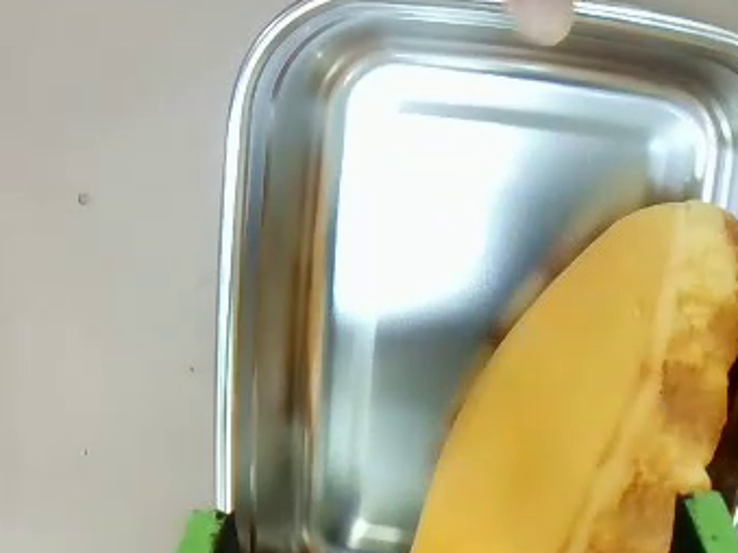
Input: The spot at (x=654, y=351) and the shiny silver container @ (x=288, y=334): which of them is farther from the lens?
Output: Comparing the spot at (x=654, y=351) with the shiny silver container @ (x=288, y=334), the object at greater depth is the shiny silver container @ (x=288, y=334).
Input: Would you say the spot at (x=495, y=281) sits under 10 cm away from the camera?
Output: no
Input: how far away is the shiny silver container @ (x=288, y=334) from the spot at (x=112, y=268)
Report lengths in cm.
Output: Taking depth into account, the spot at (x=112, y=268) and the shiny silver container @ (x=288, y=334) are 6.3 cm apart.
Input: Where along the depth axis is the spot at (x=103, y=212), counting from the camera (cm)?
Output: The spot at (x=103, y=212) has a depth from the camera of 23.0 cm.
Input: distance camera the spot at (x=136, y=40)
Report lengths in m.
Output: The spot at (x=136, y=40) appears at a camera distance of 0.215 m.
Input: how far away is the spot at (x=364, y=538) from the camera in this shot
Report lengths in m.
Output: From the lens, the spot at (x=364, y=538) is about 0.245 m away.
